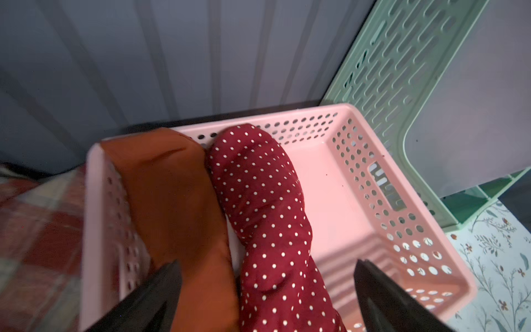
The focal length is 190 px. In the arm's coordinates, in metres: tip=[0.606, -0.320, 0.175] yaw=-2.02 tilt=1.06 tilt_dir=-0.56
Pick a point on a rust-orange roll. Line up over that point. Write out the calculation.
Rust-orange roll: at (172, 195)
Spot straight below the gripper: (245, 282)
Gap right in the picture ≈ -0.082 m
Gap up in the picture ≈ 0.074 m
Picture right, in the arm's axes = (cos(yaw), sin(yaw)) = (cos(-2.02), sin(-2.02)) = (-0.434, -0.901)
Picture up, in the arm's axes = (-sin(yaw), cos(yaw)) = (0.901, -0.434)
Move = gap right × picture right + gap up × picture up = -0.082 × (-0.434, -0.901) + 0.074 × (0.901, -0.434) = (0.102, 0.042) m
New position = tip + move = (0.606, -0.320) + (0.102, 0.042) = (0.708, -0.278) m
Distance to move = √(0.102² + 0.042²) = 0.110 m
Lined up before moving (within 0.02 m)? 0.110 ≥ 0.02, so no
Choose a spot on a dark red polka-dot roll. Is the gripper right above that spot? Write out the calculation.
Dark red polka-dot roll: at (259, 200)
Spot straight below the gripper: (245, 282)
Gap right in the picture ≈ 0.008 m
Gap up in the picture ≈ 0.068 m
Picture right, in the arm's axes = (cos(yaw), sin(yaw)) = (cos(-2.02), sin(-2.02)) = (-0.434, -0.901)
Picture up, in the arm's axes = (-sin(yaw), cos(yaw)) = (0.901, -0.434)
Move = gap right × picture right + gap up × picture up = 0.008 × (-0.434, -0.901) + 0.068 × (0.901, -0.434) = (0.058, -0.037) m
New position = tip + move = (0.606, -0.320) + (0.058, -0.037) = (0.664, -0.357) m
Distance to move = √(0.058² + (-0.037)²) = 0.069 m
Lined up (within 0.02 m)? 0.069 ≥ 0.02, so no
